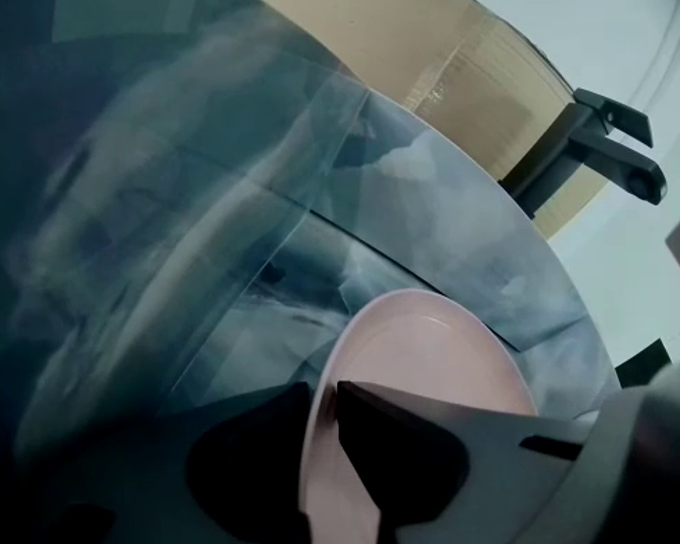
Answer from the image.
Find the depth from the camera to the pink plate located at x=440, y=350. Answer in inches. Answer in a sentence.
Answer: The camera sees the pink plate located at x=440, y=350 at a depth of 6.4 inches.
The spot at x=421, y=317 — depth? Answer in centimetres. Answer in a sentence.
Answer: From where the picture was taken, the spot at x=421, y=317 is about 16.3 centimetres away.
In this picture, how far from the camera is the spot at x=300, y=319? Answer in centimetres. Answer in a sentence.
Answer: From the viewpoint of this photo, the spot at x=300, y=319 is 12.8 centimetres away.
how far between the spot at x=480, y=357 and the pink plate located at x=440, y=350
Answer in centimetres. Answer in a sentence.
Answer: In the real scene, the spot at x=480, y=357 and the pink plate located at x=440, y=350 are separated by 5.0 centimetres, point to point.
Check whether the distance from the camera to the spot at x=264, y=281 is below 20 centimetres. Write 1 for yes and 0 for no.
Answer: 1
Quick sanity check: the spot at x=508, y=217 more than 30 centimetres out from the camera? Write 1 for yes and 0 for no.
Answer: 0
